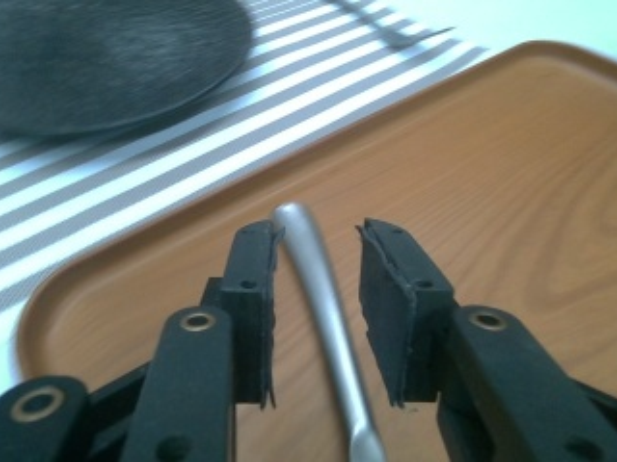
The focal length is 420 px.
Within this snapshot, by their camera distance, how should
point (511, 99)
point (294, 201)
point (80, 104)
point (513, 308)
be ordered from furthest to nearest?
point (511, 99) > point (80, 104) > point (294, 201) > point (513, 308)

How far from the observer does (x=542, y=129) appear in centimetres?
25.8

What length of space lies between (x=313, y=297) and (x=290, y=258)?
2.4 cm

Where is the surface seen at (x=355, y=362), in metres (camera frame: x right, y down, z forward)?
(0.017, 0.049, 0.155)

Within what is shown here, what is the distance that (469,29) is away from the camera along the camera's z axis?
342 mm

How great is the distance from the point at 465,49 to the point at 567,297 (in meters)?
0.214

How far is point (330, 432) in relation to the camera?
0.470 ft

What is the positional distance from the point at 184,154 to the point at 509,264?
6.81 inches

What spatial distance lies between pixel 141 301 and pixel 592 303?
188 mm

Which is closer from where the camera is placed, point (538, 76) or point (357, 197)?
point (357, 197)

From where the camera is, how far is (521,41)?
333 mm

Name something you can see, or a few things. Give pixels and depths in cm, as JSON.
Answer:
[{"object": "tray", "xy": [542, 193], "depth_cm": 22.3}, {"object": "knife", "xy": [328, 326], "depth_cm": 16.3}]

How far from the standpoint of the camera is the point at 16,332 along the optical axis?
14.6 centimetres

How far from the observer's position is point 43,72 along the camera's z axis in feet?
0.851

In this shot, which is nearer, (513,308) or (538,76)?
(513,308)

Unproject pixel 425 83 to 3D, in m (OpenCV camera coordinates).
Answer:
(0.078, -0.099, 0.288)

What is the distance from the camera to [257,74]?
0.285 metres

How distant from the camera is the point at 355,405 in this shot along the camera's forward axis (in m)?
0.147
